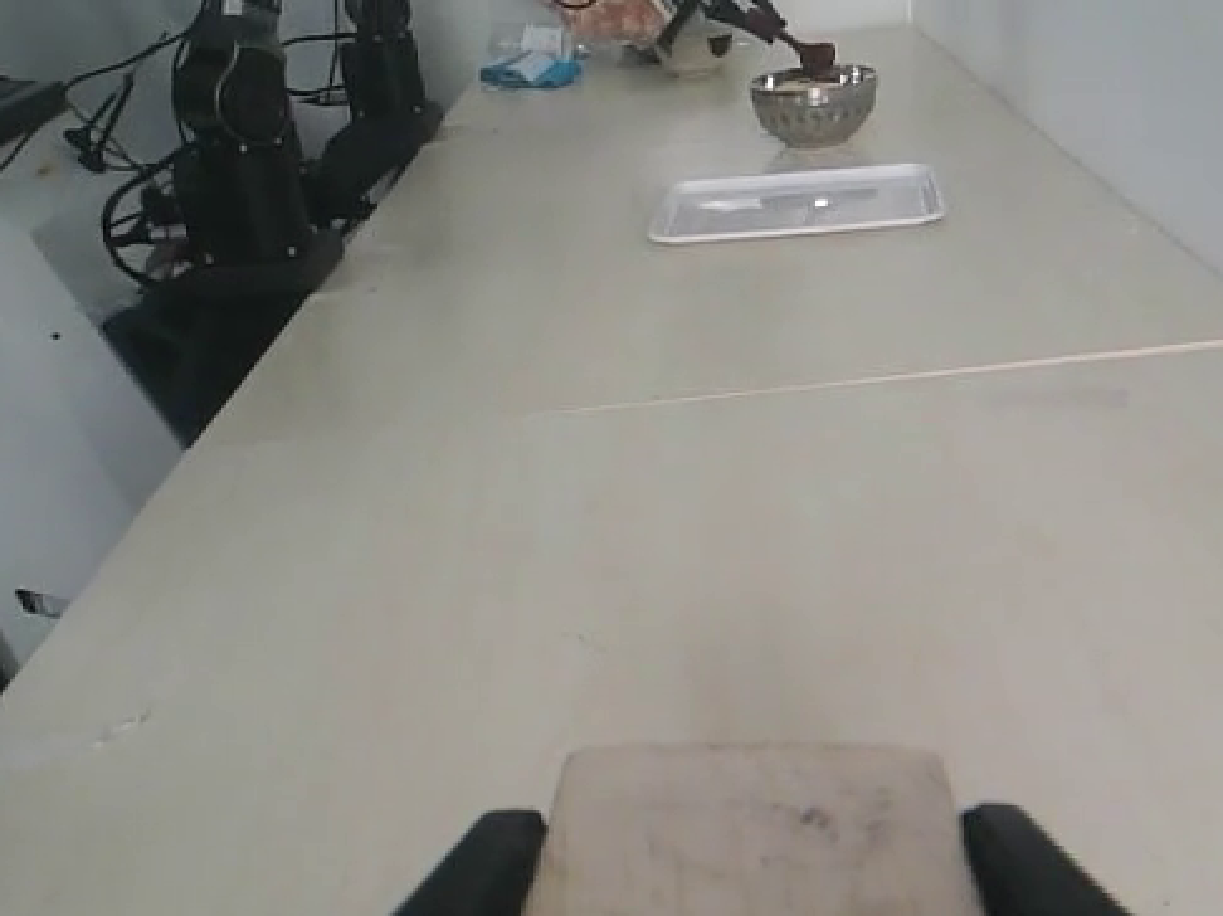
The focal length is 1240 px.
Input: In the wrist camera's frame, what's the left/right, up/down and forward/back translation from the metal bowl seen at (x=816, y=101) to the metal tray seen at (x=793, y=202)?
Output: 3.0 cm to the left, then 14.6 cm down, then 14.6 cm back
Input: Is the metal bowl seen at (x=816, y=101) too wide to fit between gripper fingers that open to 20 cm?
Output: No
